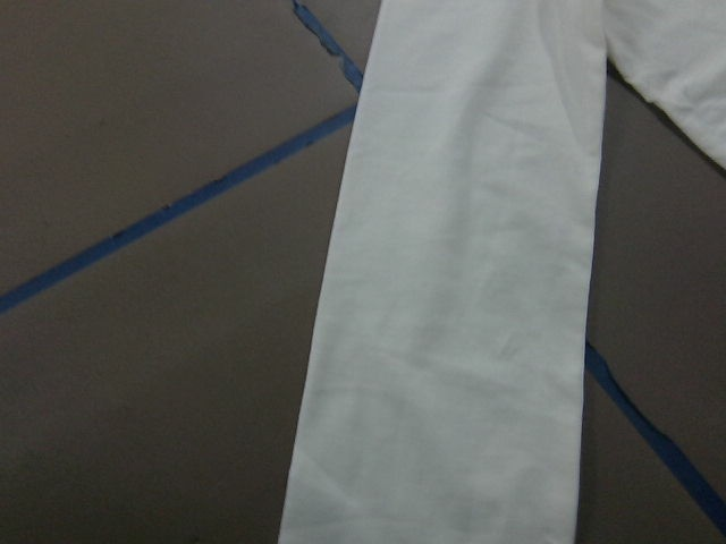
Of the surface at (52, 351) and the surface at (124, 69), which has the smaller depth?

the surface at (52, 351)

